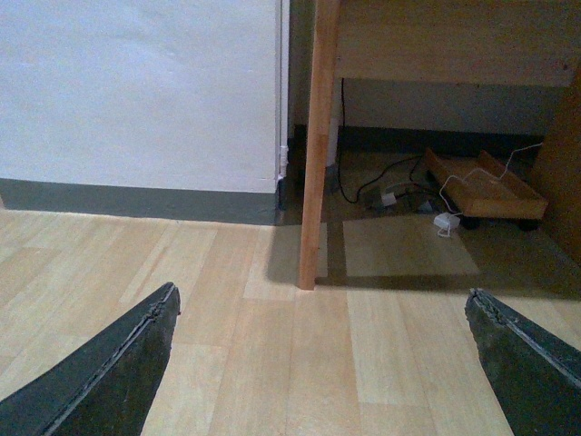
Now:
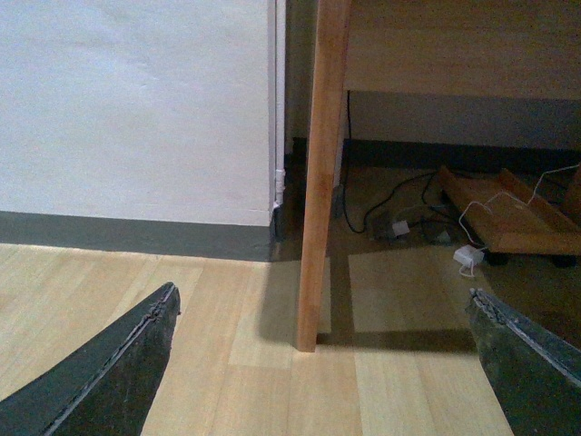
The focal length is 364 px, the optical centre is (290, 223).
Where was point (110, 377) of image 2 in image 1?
on the gripper
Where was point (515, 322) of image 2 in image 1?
on the gripper
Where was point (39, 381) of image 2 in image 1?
on the gripper
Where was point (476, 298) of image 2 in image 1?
on the gripper
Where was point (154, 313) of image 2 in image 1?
on the gripper
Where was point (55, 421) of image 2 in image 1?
on the gripper
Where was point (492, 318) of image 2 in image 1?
on the gripper
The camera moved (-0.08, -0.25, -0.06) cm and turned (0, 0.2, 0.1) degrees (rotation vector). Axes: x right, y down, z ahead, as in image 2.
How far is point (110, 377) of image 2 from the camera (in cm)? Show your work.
Match in image 1: it moves with the camera, so can't triangulate
Depth ≈ 7.0 cm
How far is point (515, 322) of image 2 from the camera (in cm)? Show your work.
Match in image 1: it moves with the camera, so can't triangulate
Depth ≈ 8.4 cm
